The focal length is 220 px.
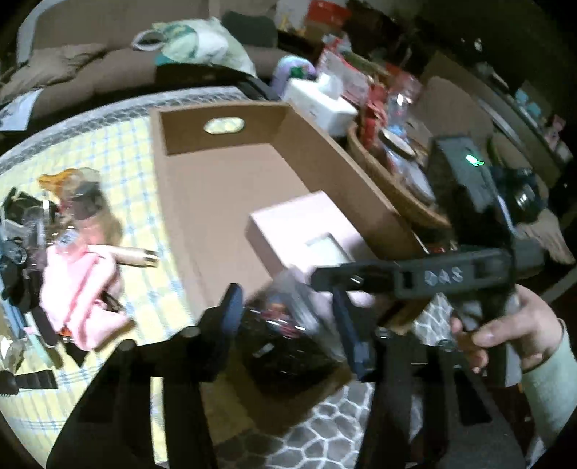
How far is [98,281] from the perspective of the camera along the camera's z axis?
0.487ft

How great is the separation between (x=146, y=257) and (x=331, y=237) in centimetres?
20.5

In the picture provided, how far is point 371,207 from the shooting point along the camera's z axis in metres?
0.261

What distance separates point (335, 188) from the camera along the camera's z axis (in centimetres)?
29.9

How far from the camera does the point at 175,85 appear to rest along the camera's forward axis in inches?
28.61

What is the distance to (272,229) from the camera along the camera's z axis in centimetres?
23.3

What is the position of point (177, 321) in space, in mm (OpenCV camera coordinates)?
(-108, 85, 189)

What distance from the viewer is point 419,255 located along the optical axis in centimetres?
22.2

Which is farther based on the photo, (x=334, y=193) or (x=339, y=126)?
(x=339, y=126)

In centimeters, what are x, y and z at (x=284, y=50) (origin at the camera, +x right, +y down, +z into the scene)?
(-2.3, -128.5, 119.1)

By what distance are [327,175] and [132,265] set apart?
273 millimetres

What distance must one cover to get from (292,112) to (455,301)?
13.30 inches

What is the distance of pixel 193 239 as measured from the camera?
0.245 meters

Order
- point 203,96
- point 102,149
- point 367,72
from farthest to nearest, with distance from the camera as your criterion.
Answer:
point 203,96
point 367,72
point 102,149

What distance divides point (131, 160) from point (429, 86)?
1758 mm

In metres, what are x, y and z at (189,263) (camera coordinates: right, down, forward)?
(-0.066, 0.019, 0.139)

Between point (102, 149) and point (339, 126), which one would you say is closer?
point (102, 149)

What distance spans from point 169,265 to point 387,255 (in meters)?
0.253

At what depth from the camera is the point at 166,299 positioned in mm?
198

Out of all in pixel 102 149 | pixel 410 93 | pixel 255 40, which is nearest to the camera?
pixel 102 149

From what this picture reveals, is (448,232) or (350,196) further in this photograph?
(448,232)

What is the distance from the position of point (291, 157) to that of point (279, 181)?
52mm

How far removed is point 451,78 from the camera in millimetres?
1050
